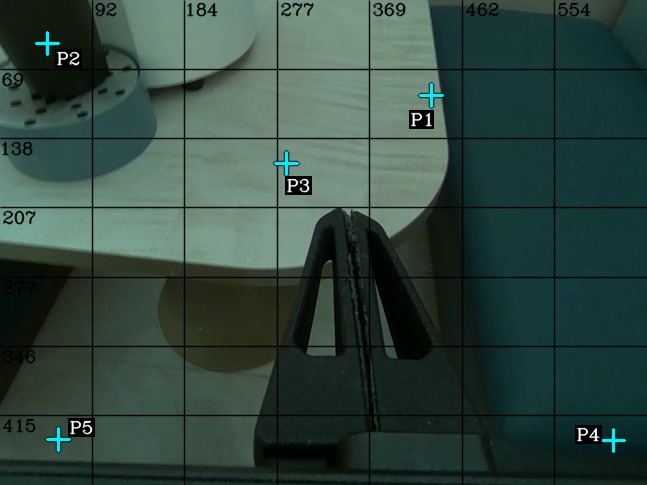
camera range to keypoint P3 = 34.1 centimeters
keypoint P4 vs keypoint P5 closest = Keypoint P4
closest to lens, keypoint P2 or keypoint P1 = Keypoint P2
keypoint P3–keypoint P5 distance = 88.6 centimeters
